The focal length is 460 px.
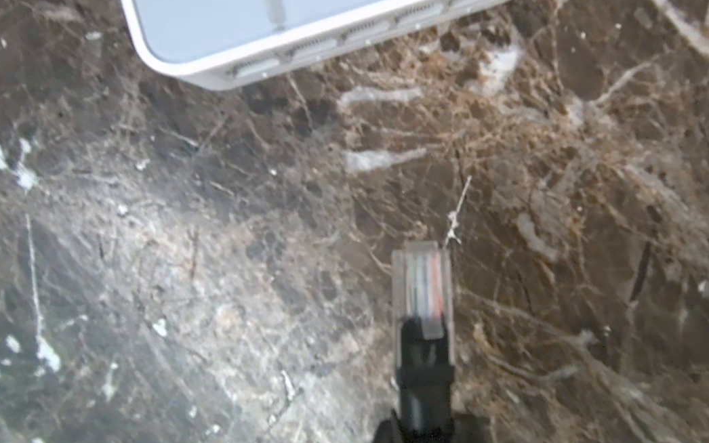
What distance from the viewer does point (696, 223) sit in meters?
0.116

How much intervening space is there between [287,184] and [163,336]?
55 mm

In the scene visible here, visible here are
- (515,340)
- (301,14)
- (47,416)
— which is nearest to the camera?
(301,14)

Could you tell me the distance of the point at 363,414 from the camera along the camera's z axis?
138mm

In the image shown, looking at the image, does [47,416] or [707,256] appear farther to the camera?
[47,416]

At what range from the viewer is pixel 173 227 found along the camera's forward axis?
0.142 meters

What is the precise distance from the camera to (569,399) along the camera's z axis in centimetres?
12.8

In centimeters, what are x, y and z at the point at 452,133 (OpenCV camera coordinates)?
(2.8, -2.3, 12.5)

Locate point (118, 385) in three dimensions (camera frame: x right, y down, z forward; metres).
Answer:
(-0.066, 0.044, 0.150)

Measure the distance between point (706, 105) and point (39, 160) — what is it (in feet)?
0.627

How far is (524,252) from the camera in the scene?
0.411ft

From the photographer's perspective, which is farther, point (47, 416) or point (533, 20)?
point (47, 416)

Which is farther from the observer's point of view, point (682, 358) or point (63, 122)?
point (63, 122)

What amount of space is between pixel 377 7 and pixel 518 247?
0.234ft

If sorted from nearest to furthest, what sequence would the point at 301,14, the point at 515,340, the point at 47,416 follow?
1. the point at 301,14
2. the point at 515,340
3. the point at 47,416

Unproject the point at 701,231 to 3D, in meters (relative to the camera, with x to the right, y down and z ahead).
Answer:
(0.099, 0.003, 0.116)

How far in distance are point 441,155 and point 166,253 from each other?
0.273 feet

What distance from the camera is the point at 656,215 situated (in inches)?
4.64

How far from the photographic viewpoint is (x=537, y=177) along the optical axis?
4.82 inches

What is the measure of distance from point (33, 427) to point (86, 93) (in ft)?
0.304

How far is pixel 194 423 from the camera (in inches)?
5.79

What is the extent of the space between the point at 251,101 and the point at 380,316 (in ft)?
0.223

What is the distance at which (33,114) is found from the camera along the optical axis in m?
0.145
